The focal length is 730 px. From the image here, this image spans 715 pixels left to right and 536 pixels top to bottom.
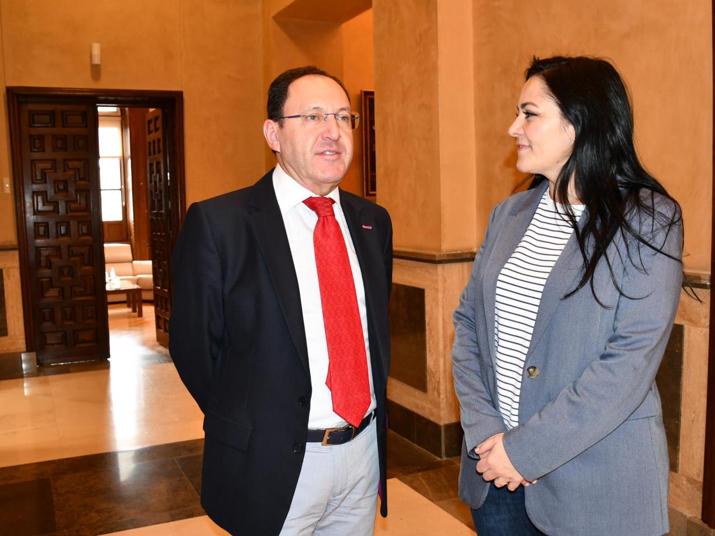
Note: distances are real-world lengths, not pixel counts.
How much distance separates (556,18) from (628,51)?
0.54 meters

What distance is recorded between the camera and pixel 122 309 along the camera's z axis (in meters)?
11.1

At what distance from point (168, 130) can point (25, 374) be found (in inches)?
106

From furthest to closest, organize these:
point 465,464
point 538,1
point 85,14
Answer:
point 85,14, point 538,1, point 465,464

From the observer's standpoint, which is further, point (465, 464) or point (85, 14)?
point (85, 14)

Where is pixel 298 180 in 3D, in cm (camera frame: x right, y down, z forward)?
(-15, -23, 192)

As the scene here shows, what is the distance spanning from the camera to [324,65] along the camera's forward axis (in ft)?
24.0

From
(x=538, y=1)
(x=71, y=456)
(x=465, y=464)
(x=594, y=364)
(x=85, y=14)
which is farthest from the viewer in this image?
(x=85, y=14)

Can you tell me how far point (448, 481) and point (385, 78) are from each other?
251cm

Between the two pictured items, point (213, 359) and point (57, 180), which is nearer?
point (213, 359)

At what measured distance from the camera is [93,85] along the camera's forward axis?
277 inches

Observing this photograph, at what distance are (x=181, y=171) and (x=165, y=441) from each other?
3363 mm

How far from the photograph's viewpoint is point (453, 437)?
4306 millimetres

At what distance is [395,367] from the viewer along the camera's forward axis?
4.77m

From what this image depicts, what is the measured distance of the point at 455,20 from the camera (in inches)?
163

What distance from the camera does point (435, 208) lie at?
4261mm

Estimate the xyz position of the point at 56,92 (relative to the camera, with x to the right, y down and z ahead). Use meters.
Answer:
(-2.76, -1.61, 6.90)

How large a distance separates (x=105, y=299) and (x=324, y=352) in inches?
240

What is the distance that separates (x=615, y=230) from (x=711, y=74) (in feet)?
5.11

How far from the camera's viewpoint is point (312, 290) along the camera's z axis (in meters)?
1.86

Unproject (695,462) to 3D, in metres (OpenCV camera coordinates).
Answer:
(1.34, 0.77, 2.86)

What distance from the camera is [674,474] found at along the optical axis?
2.96 metres

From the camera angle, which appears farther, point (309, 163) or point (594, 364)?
point (309, 163)
